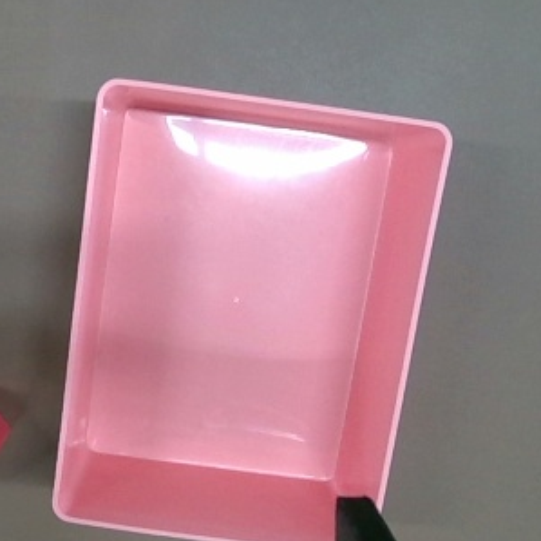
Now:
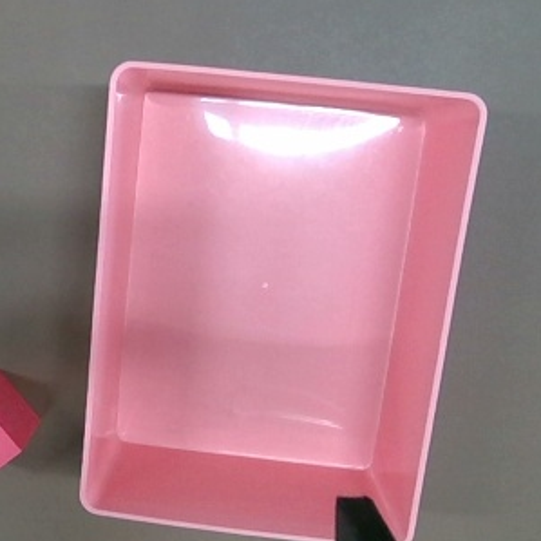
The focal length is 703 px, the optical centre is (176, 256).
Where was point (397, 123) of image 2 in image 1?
[365, 149]
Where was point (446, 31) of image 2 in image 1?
[413, 63]
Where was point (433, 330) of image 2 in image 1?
[397, 345]
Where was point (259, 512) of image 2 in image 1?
[227, 521]
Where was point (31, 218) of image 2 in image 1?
[9, 227]
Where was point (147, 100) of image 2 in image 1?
[128, 116]
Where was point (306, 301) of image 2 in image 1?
[276, 316]
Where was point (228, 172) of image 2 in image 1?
[204, 189]
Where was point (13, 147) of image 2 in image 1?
out of view
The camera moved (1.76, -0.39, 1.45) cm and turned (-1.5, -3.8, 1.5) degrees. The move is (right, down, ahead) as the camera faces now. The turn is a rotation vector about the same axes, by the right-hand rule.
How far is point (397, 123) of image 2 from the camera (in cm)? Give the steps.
Same point in image 1: (365, 149)
Lens distortion: small
Without the rotation = (365, 149) rotated by (1.5, 3.8, -1.5) degrees = (414, 122)
Disparity in x = 414 - 397 = 17 px
Pixels from centre = 414 - 176 = 238 px
Depth = (focal length * move right - pixels from centre * move ahead) / disparity = (703 * 1.76 - 238 * 1.45) / 17 = (1237.28 - 345.1) / 17 = 892.18 / 17 = 52.5 cm
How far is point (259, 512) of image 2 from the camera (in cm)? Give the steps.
Same point in image 1: (227, 521)
Lens distortion: small
Without the rotation = (227, 521) rotated by (1.5, 3.8, -1.5) degrees = (280, 500)
Disparity in x = 280 - 259 = 21 px
Pixels from centre = 280 - 176 = 104 px
Depth = (focal length * move right - pixels from centre * move ahead) / disparity = (703 * 1.76 - 104 * 1.45) / 21 = (1237.28 - 150.8) / 21 = 1086.48 / 21 = 51.7 cm
